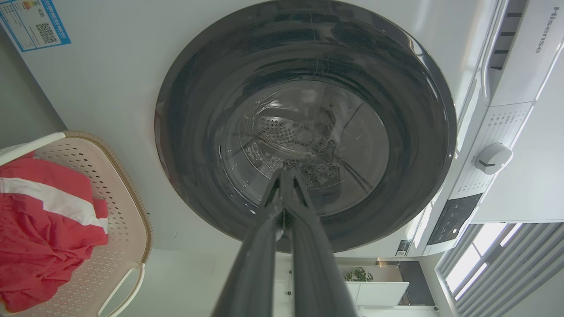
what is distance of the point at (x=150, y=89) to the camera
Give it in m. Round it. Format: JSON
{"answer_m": 0.33}
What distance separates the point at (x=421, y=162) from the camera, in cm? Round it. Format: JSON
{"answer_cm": 33}
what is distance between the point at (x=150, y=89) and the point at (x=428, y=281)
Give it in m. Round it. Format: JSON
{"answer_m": 3.51}
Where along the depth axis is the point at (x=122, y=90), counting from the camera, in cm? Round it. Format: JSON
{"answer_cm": 33}
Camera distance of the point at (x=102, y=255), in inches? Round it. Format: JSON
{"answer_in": 17}
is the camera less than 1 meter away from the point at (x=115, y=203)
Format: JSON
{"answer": true}
